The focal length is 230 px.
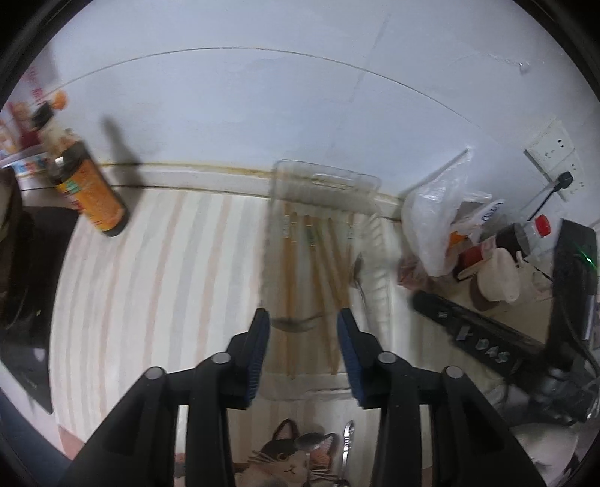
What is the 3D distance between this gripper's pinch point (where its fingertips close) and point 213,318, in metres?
0.192

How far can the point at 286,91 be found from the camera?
0.200 m

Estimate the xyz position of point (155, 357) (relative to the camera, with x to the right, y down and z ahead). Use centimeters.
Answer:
(-19.2, 13.7, 23.8)

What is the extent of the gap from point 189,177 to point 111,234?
0.530 ft

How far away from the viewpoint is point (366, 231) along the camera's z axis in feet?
1.221

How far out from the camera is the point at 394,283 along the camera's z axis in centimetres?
34.8

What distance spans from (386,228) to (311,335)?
224mm

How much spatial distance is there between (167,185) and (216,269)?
0.177 m

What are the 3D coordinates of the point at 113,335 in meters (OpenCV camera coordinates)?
(-0.266, 0.116, 0.230)

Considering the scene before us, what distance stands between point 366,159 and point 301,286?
0.197 meters

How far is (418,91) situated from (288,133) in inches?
6.46

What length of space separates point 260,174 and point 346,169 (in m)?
0.126

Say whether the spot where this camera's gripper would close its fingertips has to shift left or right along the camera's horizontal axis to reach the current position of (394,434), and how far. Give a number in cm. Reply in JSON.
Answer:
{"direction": "right", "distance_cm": 2.4}

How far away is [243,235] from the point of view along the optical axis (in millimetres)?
328

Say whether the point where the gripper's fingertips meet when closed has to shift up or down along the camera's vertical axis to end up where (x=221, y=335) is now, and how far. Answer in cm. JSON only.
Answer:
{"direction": "down", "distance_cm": 7.0}

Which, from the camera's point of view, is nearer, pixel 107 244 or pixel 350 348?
pixel 350 348

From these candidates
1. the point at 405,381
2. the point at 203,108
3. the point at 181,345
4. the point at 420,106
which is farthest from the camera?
the point at 181,345

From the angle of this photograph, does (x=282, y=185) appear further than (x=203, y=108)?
Yes

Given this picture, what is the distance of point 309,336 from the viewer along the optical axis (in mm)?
293

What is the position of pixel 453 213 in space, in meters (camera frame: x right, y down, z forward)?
(0.195, -0.052, 0.245)

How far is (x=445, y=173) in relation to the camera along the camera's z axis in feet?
0.799

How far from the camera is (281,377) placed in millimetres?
265

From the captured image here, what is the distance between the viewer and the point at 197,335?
263mm

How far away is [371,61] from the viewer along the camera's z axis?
15.5 centimetres

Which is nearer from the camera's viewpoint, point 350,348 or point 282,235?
point 350,348

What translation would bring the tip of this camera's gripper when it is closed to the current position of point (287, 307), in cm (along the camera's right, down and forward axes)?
(-1.7, 3.7, 17.2)

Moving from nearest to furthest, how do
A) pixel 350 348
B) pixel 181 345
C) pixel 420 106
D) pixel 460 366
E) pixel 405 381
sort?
pixel 405 381
pixel 350 348
pixel 420 106
pixel 181 345
pixel 460 366
